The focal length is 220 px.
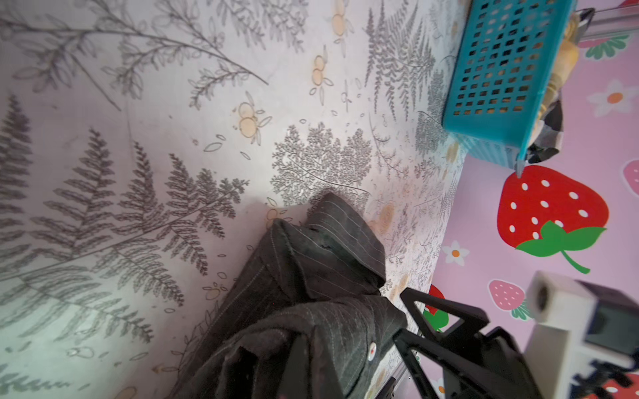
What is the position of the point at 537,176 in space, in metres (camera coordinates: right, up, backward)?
(0.494, 0.067, -0.485)

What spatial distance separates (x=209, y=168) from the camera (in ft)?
0.36

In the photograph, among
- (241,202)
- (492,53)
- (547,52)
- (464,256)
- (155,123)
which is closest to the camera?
(155,123)

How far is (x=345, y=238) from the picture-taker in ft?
0.59

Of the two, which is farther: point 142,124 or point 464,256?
point 464,256

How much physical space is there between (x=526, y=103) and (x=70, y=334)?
1.345ft

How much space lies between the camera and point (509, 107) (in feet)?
0.88

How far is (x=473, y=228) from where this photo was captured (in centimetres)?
56.6

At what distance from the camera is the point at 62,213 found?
7.8cm

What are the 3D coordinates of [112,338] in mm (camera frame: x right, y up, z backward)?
(-87, -53, -98)

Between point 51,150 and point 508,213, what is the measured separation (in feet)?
2.32

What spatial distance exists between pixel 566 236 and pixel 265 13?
0.67 metres

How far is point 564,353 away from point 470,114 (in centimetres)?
27.1

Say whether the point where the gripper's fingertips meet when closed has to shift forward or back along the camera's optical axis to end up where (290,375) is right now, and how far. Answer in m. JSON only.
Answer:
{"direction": "back", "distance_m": 0.027}

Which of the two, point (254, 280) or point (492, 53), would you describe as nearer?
point (254, 280)

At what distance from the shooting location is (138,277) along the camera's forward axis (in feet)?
0.33

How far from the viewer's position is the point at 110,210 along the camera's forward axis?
0.09 metres

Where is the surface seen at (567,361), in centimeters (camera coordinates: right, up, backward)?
(15.1, -8.3, -13.0)

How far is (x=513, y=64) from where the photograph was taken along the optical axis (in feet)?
0.87

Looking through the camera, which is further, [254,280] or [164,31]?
[254,280]

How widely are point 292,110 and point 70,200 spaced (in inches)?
4.28

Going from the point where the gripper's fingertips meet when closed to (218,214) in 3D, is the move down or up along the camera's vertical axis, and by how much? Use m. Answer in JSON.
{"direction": "up", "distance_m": 0.048}

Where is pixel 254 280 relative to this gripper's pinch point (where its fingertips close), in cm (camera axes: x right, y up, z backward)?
(-3.4, 1.0, -4.4)

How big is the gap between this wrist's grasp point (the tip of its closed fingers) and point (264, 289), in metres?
0.06

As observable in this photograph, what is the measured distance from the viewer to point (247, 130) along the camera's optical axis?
12.0 centimetres

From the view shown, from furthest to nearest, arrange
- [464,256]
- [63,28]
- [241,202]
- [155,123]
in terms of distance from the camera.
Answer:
1. [464,256]
2. [241,202]
3. [155,123]
4. [63,28]

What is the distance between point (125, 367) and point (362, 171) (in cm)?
20.3
